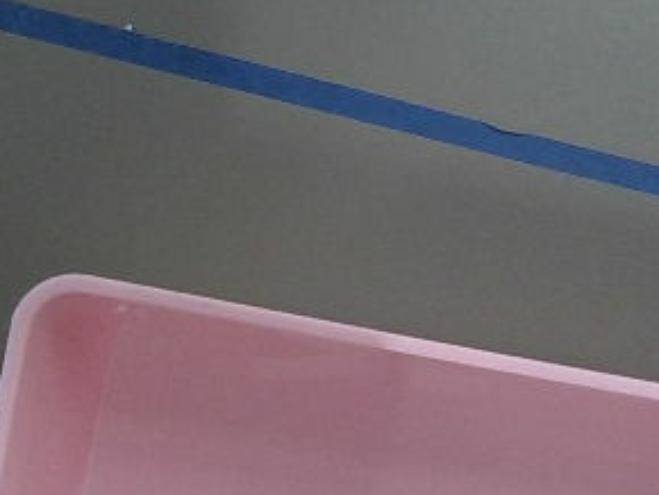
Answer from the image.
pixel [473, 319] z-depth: 14 inches
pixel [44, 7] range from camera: 14 inches
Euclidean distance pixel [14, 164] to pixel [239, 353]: 4 inches
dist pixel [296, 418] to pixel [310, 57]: 5 inches
